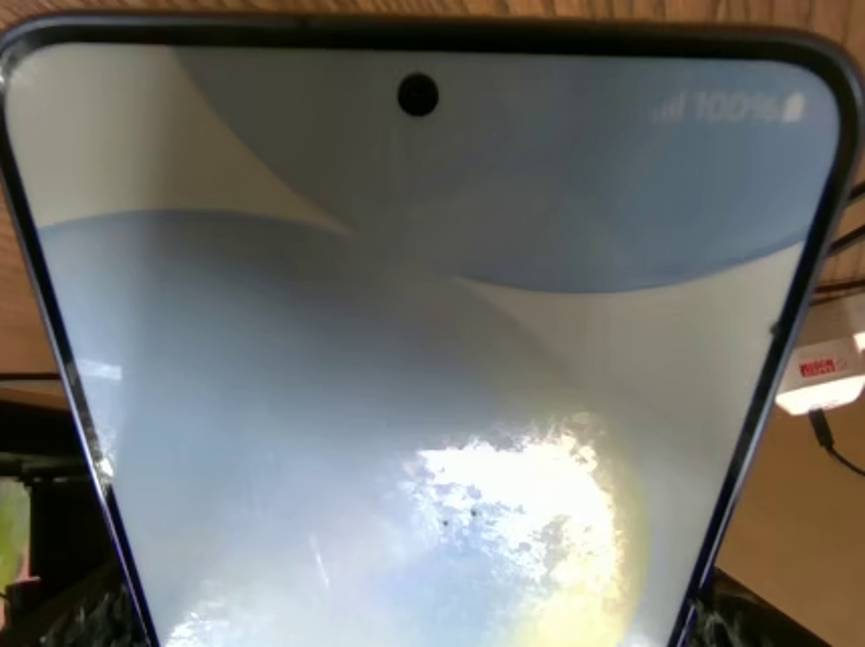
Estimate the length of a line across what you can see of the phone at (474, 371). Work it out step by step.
True size ~ 7.5 cm
Edge pixels: (62, 367), (778, 375)
Size in the image = sqrt((778 - 62)**2 + (375 - 367)**2) = 716 px
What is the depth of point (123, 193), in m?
0.061
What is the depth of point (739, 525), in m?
0.739
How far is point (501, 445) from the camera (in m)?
0.073
